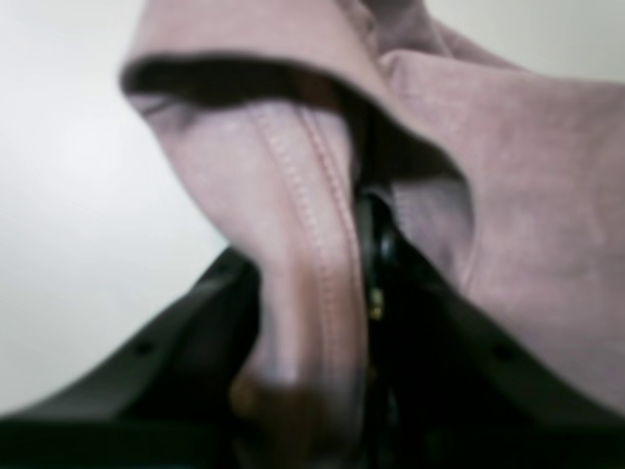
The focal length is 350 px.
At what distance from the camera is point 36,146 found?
0.10 metres

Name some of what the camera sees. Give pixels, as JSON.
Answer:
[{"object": "t-shirt", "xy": [551, 196]}]

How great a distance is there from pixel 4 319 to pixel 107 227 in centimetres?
3.6

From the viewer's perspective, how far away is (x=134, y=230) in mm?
102

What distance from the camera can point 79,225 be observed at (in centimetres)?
9.9

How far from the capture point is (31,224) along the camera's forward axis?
0.317 feet

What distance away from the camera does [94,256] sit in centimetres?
10.0

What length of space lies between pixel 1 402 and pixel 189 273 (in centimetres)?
6.2

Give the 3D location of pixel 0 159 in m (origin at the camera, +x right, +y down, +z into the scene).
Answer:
(-0.082, -0.020, 0.095)

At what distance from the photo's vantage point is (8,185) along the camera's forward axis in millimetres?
95

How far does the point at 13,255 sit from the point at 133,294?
0.105 feet

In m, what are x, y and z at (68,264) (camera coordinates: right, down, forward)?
(-0.067, 0.008, 0.098)

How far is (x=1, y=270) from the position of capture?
0.10 metres

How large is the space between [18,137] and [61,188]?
17 mm

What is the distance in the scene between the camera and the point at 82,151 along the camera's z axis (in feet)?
0.32
